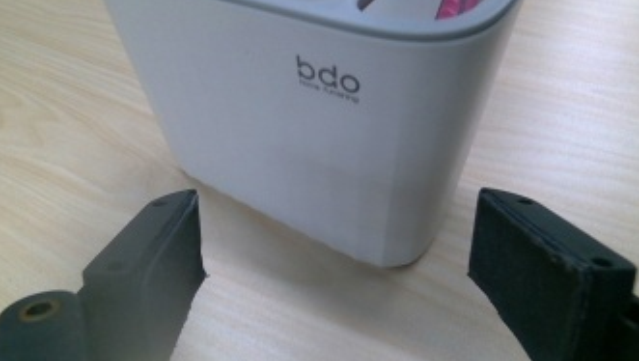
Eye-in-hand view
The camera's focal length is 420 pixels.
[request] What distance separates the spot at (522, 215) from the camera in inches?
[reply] 3.4 inches
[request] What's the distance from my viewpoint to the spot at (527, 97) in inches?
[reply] 10.4 inches
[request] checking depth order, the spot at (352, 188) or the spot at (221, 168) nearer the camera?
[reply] the spot at (352, 188)
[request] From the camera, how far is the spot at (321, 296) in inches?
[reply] 6.9 inches
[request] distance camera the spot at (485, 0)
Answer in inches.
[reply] 4.2 inches
